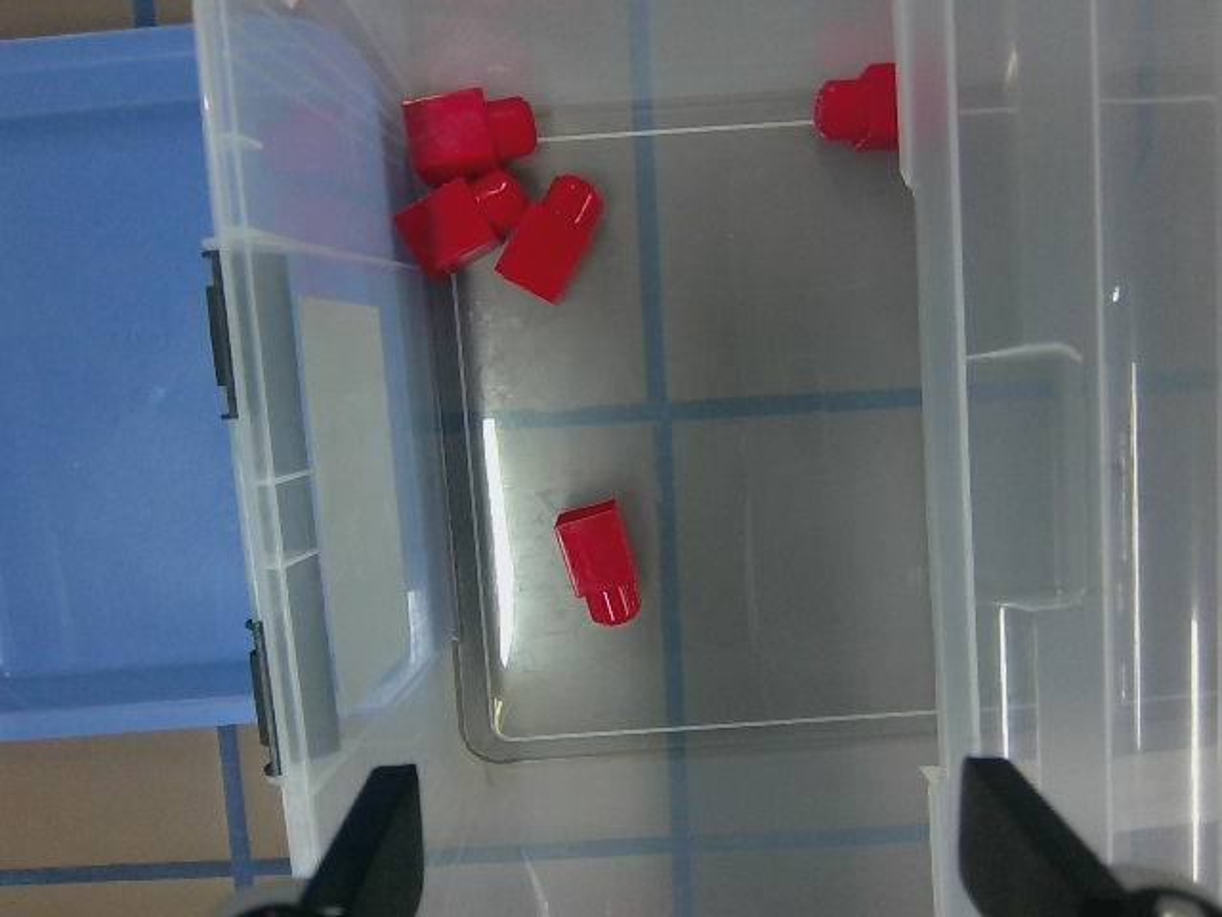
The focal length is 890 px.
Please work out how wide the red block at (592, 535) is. Probably around 2.9 centimeters.
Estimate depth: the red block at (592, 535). 41.5 centimeters or so.
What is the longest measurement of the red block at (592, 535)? Around 5.7 centimeters, longest side.
